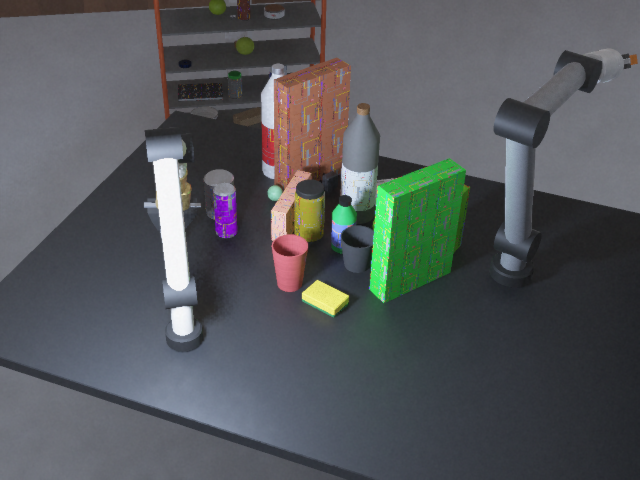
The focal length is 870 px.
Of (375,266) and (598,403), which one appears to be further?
(375,266)

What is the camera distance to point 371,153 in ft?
6.728

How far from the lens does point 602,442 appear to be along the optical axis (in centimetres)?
165.4

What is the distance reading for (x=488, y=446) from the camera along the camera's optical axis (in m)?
1.640

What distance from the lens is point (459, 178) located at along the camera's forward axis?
185.6 cm

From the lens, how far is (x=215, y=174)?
2.136 metres

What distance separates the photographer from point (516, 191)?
70.47 inches

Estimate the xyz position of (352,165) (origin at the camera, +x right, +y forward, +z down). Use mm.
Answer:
(78, 2070, -178)

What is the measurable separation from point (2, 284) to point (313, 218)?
0.727m

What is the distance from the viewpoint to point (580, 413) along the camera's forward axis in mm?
1709

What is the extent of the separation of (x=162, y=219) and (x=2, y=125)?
2.530m

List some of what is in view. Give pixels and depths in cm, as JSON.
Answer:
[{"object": "cup", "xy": [357, 248], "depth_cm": 196.4}, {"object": "bottle", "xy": [361, 163], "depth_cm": 206.1}]

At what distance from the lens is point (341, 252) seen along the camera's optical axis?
2079 mm

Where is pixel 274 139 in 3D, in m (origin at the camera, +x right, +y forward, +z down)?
(-0.115, 2.194, -0.254)

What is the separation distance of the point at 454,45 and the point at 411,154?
3.685 feet

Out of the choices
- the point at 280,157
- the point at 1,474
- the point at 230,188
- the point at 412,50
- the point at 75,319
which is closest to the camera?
the point at 75,319

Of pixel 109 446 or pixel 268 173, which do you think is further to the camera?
pixel 109 446

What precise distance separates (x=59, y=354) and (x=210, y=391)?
13.23 inches
